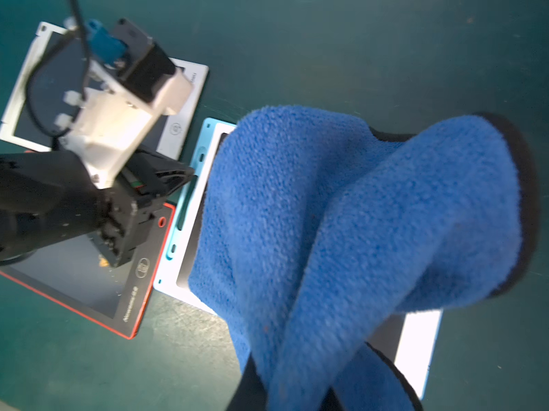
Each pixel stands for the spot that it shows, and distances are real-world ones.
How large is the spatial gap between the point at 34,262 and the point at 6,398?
5.74 inches

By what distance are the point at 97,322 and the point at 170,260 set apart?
10.8 cm

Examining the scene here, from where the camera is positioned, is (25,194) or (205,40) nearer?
(25,194)

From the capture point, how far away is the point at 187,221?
266 mm

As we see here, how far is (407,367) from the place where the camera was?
0.23 meters

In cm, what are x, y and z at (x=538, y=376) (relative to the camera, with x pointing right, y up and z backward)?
(23.8, -14.4, -21.1)

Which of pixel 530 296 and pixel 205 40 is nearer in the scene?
pixel 530 296

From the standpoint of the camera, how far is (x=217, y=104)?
27.3 centimetres

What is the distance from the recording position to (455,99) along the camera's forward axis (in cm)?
23.6

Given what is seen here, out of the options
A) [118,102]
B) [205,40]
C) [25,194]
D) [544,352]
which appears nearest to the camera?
[25,194]

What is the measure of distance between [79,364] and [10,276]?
0.14 meters

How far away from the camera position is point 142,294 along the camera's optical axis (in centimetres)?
26.7

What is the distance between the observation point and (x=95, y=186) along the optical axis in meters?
0.15

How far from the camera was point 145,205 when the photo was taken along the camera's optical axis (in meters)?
0.16

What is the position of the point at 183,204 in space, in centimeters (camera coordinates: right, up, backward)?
(-10.5, 0.2, -26.9)

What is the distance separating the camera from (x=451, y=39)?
0.24 meters

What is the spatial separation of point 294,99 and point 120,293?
288 millimetres

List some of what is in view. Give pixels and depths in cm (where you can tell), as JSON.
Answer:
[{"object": "blue cloth", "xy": [359, 220]}, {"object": "red-framed tablet", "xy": [74, 281], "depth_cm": 28.1}]
